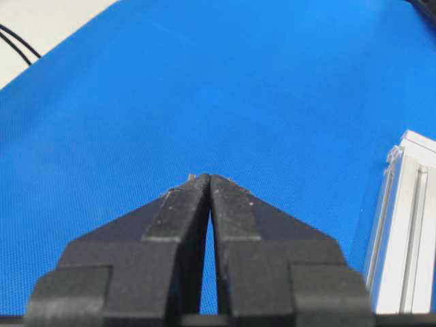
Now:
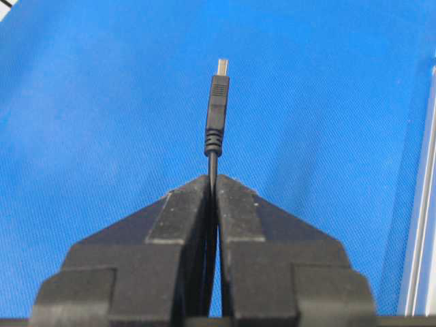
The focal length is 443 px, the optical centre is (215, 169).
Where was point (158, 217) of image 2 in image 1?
on the gripper
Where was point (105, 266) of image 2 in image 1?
on the gripper
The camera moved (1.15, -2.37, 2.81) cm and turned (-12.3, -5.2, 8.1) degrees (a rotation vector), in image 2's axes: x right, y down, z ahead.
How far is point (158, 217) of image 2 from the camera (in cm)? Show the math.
Same point in image 1: it moves with the camera, so can't triangulate
Estimated depth ≈ 10.1 cm
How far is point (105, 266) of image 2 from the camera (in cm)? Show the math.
Same point in image 1: it moves with the camera, so can't triangulate
Estimated depth ≈ 7.4 cm
